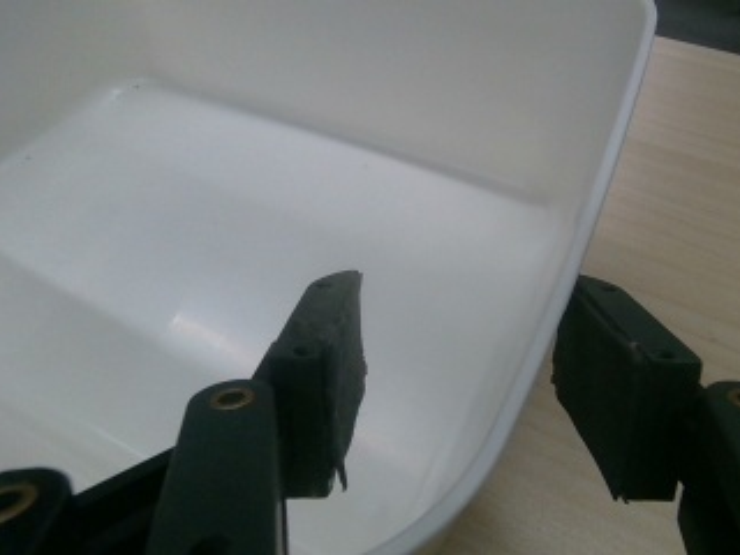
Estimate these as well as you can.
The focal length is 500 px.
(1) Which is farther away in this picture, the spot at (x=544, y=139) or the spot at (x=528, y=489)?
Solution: spot at (x=544, y=139)
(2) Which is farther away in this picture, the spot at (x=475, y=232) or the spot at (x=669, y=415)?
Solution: spot at (x=475, y=232)
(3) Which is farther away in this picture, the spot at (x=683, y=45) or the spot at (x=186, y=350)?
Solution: spot at (x=683, y=45)
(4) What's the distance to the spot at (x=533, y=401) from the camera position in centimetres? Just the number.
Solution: 17.0
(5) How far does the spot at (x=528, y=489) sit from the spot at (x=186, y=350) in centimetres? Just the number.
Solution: 13.0
